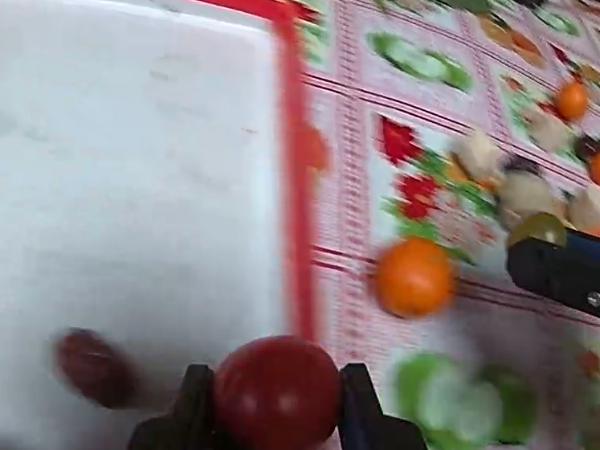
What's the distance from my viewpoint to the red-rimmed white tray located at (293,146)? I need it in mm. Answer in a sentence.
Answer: Looking through the camera, the red-rimmed white tray located at (293,146) is about 219 mm away.
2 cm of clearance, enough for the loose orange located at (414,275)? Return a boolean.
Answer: False
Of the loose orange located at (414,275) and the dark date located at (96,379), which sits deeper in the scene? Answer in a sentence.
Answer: Measured from the camera, the farther of the loose orange located at (414,275) and the dark date located at (96,379) is the loose orange.
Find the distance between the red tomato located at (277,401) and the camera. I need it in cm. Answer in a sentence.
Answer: The red tomato located at (277,401) is at a depth of 9.7 cm.
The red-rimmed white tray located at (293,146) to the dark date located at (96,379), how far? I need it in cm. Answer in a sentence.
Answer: The direct distance between the red-rimmed white tray located at (293,146) and the dark date located at (96,379) works out to 13.2 cm.
